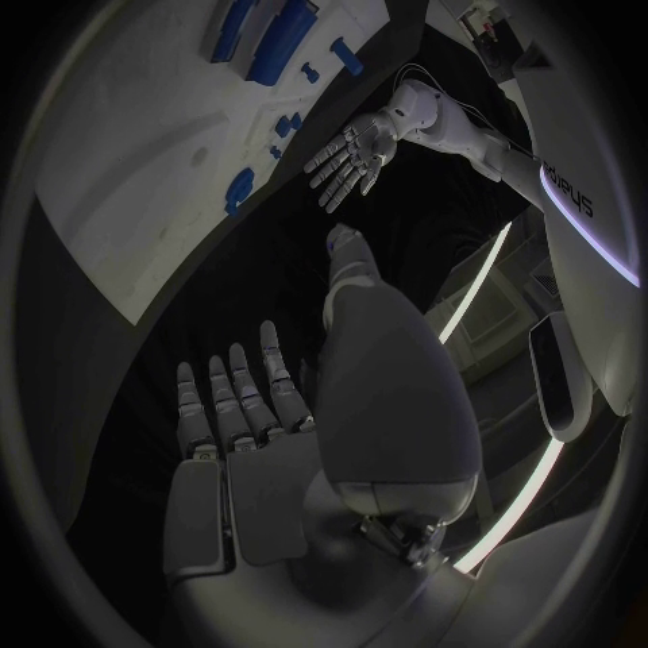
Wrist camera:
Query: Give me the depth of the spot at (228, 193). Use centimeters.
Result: 26.7
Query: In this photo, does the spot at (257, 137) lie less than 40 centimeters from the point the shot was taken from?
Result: yes
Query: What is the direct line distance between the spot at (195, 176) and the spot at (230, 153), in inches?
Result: 2.8
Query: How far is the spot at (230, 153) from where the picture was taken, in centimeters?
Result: 18.2
